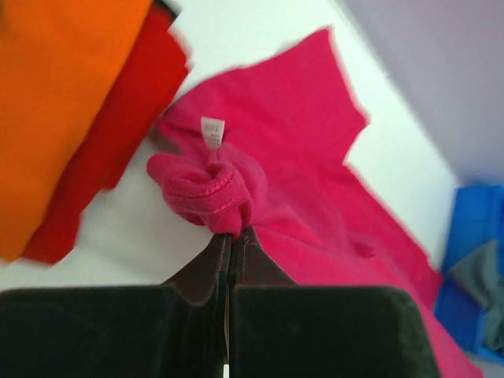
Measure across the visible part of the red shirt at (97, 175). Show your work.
Actual size ≈ 18.4 cm
Endpoints: (51, 263), (172, 35)
Apparent size = √((172 − 51)² + (263 − 35)²) = 258 px
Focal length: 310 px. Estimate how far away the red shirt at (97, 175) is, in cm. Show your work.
Depth = focal length × actual size / apparent size = 310 × 18.4 / 258 = 22.1 cm
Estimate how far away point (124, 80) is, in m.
0.208
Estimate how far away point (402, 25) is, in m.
0.474
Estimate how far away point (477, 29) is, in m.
0.435
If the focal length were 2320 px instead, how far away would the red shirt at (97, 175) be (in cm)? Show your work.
Depth = focal length × actual size / apparent size = 2320 × 18.4 / 258 = 165.5 cm
